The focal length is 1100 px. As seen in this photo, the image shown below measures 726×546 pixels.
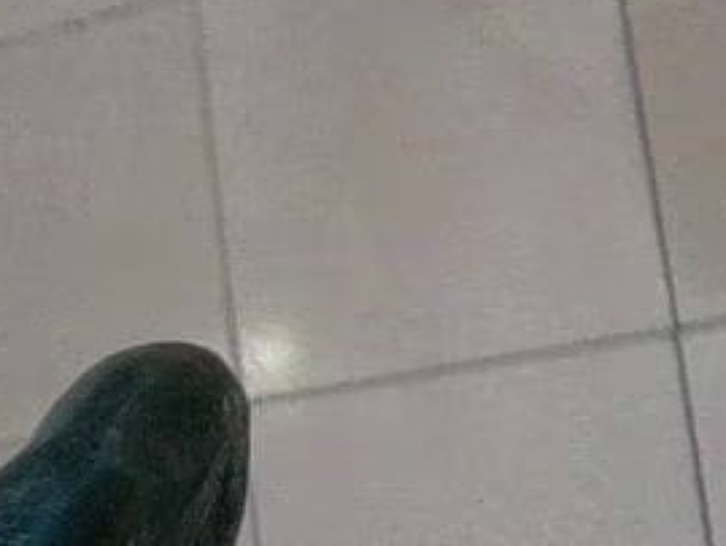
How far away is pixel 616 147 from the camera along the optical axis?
26.90 inches

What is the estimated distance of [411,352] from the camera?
2.373 ft

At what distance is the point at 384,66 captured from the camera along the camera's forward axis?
761mm

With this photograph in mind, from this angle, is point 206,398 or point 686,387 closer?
point 206,398

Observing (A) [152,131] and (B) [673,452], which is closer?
(B) [673,452]

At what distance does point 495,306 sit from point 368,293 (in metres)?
0.09

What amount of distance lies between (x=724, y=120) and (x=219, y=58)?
1.193ft

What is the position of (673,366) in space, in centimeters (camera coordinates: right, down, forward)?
(18.9, 5.7, 65.1)

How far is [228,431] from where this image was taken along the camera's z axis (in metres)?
0.10

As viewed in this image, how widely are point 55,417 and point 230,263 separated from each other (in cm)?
70.4

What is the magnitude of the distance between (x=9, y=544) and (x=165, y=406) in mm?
22

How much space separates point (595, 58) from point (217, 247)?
293 mm

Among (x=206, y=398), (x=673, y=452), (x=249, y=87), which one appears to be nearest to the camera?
(x=206, y=398)

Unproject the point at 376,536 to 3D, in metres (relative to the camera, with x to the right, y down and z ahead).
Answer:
(0.009, 0.173, 0.717)

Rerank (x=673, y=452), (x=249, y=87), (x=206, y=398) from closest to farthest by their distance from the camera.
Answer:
(x=206, y=398) → (x=673, y=452) → (x=249, y=87)

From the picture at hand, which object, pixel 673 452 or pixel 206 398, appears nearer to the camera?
pixel 206 398

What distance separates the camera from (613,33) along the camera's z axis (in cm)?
69.4

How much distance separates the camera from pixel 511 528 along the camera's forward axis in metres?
0.68

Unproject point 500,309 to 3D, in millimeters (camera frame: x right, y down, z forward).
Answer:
(88, 24, 701)

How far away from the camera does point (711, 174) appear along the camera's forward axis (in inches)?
25.80

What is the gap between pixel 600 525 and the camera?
25.82 inches

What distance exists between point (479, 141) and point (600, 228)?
0.10m

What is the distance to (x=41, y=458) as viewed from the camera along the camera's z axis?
0.08m
